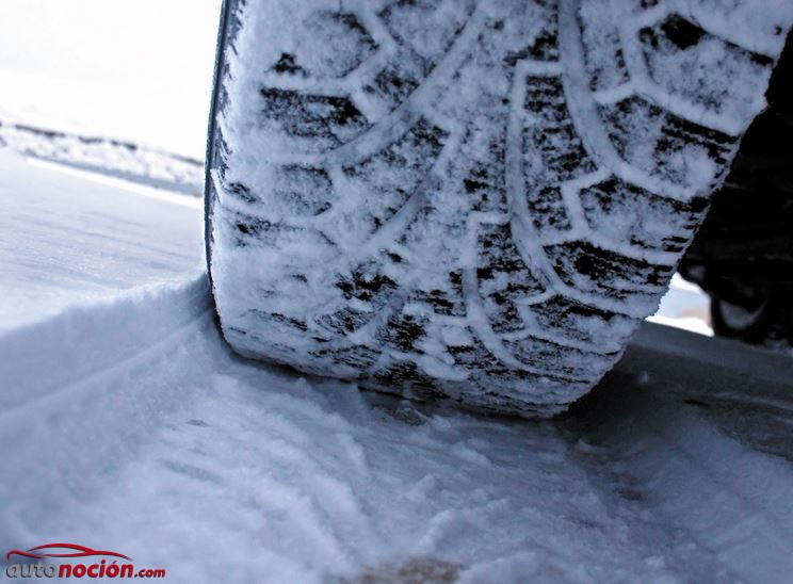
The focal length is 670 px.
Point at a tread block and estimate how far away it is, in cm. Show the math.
Location: (667, 144)
Edges: (600, 112), (726, 171)
Apparent size = sqrt((726 - 600)**2 + (171 - 112)**2) = 139 px
Real size ~ 5.0 cm
Depth = focal length * real size / apparent size = 670 * 5.0 / 139 = 24.1 cm
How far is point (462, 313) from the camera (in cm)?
28.9
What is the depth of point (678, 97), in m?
0.235
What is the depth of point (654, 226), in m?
0.256
